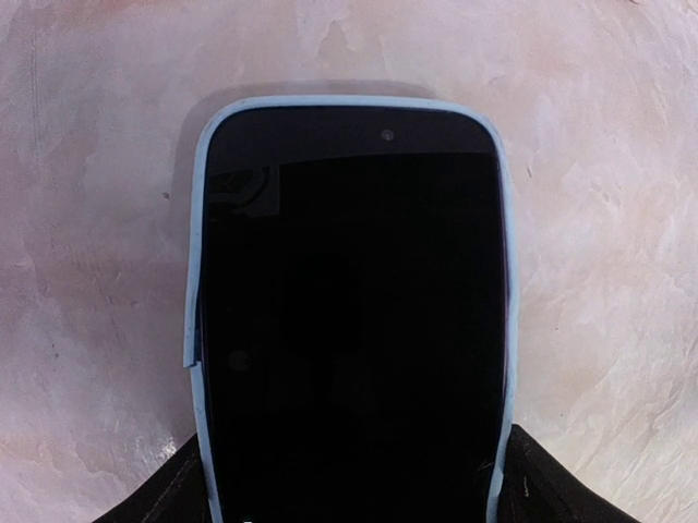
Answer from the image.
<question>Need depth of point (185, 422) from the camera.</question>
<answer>Roughly 0.095 metres.</answer>
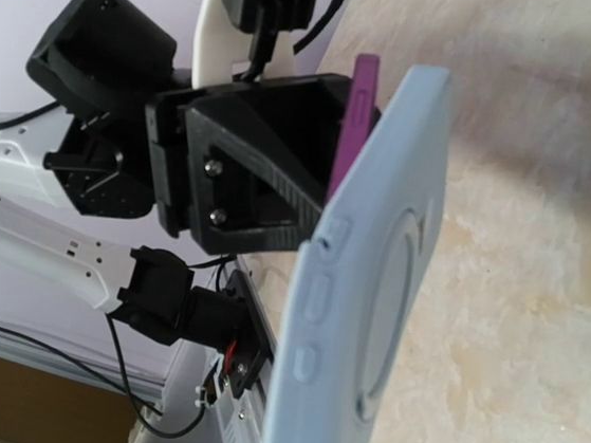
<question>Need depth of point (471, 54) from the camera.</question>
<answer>Roughly 0.382 metres.</answer>
